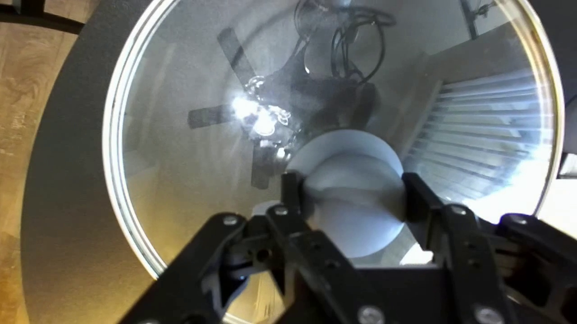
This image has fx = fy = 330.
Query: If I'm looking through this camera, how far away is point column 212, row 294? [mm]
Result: 94mm
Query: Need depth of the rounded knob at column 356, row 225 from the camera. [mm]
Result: 147mm
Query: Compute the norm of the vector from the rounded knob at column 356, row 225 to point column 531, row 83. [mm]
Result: 137mm
